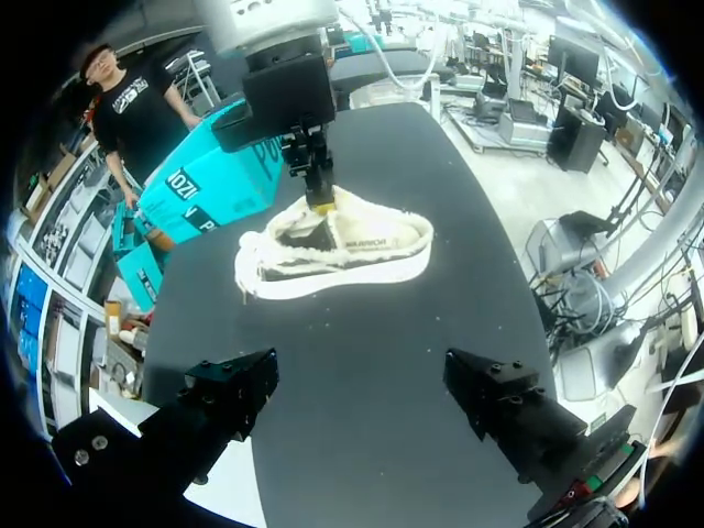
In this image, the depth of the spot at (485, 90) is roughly 55.5 inches.
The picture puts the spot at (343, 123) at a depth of 21.2 inches.
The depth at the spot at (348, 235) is 11.5 inches.
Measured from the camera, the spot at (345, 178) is 16.0 inches away.
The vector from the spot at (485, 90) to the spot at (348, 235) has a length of 90.3 inches.
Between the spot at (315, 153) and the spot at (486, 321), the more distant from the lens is the spot at (486, 321).
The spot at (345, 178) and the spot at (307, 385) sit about 13.6 inches from each other.
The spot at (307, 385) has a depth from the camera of 9.5 inches.
